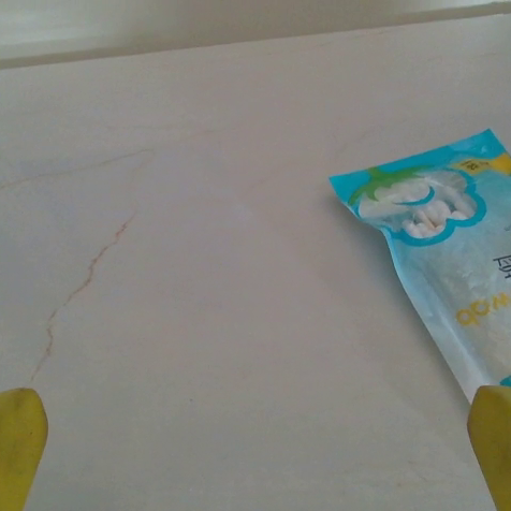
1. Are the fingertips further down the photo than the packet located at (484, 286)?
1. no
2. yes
2
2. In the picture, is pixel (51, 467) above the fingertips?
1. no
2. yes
1
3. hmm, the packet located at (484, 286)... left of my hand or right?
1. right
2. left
1
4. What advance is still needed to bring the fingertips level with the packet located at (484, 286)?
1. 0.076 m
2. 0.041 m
1
